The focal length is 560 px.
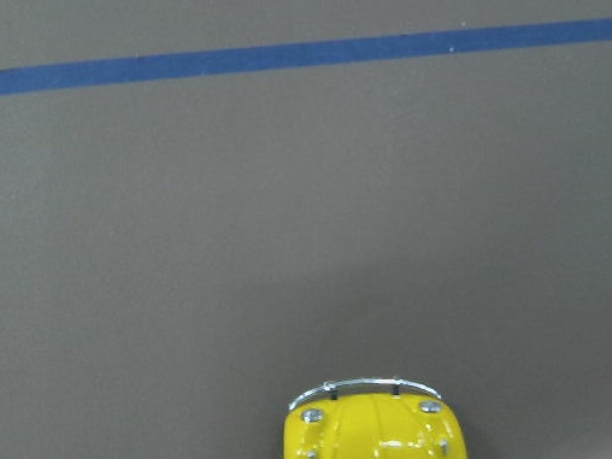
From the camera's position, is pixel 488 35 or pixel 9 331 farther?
pixel 488 35

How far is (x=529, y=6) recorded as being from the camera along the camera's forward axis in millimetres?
218

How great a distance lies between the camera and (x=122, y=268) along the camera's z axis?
178 mm

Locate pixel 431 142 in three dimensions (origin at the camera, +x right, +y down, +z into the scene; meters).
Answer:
(0.045, -0.031, 0.197)

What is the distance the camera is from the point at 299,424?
0.141 m

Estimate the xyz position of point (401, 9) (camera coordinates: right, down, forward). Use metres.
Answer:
(0.037, -0.085, 0.214)

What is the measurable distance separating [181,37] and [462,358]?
0.486 ft

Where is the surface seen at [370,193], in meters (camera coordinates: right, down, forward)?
(0.022, -0.012, 0.190)

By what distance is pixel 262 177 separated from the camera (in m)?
0.190

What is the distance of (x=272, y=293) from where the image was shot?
178mm

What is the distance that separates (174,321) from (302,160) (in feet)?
0.222

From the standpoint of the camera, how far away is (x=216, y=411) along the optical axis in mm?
167

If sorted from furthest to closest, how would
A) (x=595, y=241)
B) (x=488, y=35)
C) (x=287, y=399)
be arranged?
(x=488, y=35) → (x=595, y=241) → (x=287, y=399)

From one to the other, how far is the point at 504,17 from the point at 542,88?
0.110 ft

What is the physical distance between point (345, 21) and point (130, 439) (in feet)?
0.528

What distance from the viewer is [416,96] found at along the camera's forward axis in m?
0.203

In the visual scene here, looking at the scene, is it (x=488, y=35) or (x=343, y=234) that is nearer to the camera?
(x=343, y=234)

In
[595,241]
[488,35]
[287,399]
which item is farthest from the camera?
[488,35]

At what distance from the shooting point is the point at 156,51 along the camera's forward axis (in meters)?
0.202

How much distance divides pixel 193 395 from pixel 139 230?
55mm

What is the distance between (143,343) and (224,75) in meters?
0.096

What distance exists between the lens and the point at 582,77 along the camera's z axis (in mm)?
210

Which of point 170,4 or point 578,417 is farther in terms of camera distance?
point 170,4
